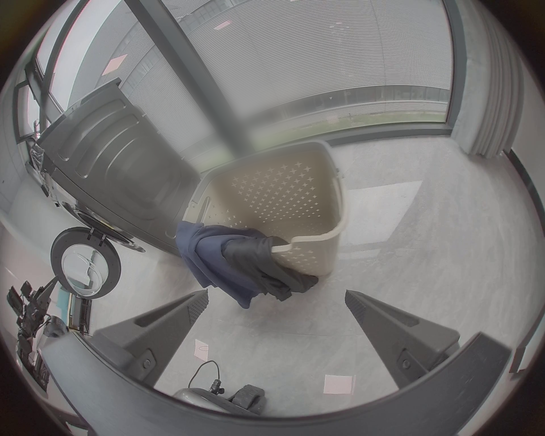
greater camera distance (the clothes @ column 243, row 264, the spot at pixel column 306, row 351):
the spot at pixel column 306, row 351
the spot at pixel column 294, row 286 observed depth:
34.1 cm
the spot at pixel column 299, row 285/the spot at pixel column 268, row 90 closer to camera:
the spot at pixel column 299, row 285
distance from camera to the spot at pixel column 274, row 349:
39.3 cm
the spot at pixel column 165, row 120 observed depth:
71.0 cm
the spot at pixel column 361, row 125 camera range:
73.1 cm
